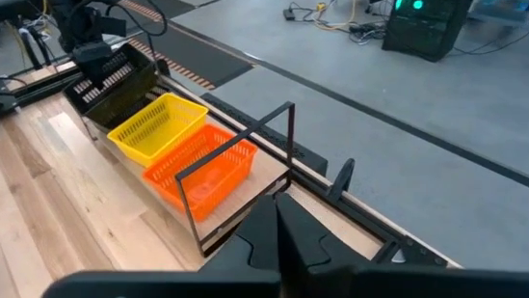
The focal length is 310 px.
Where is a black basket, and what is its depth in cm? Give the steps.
Position in the image: (105, 105)
Opposite edges: (81, 114), (152, 62)
Size in the image = sqrt((152 - 81)**2 + (114 - 62)**2) = 88 px
Real size ~ 17.5 cm
Distance = focal length * real size / size in the image = 310 * 17.5 / 88 = 61.6 cm
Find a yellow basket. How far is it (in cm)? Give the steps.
Position in the image: (170, 120)
Opposite edges: (124, 152), (193, 103)
Size in the image = sqrt((193 - 124)**2 + (152 - 103)**2) = 85 px
Real size ~ 15.6 cm
Distance = focal length * real size / size in the image = 310 * 15.6 / 85 = 56.9 cm
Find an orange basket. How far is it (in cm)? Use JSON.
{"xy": [206, 200], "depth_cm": 45.4}
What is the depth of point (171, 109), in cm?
62.1
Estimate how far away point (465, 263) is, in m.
1.302
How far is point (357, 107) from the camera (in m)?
2.130
